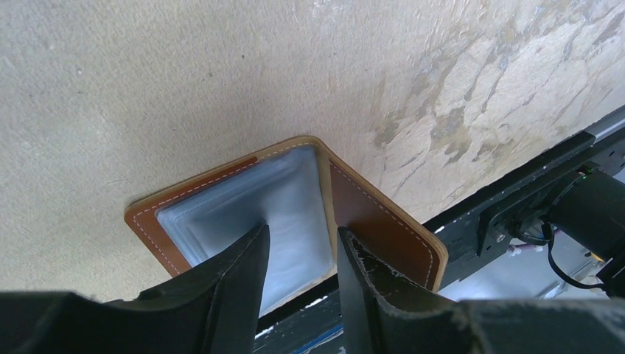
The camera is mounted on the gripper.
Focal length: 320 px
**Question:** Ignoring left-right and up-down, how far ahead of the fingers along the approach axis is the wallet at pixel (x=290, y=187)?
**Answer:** It's 1.7 cm.

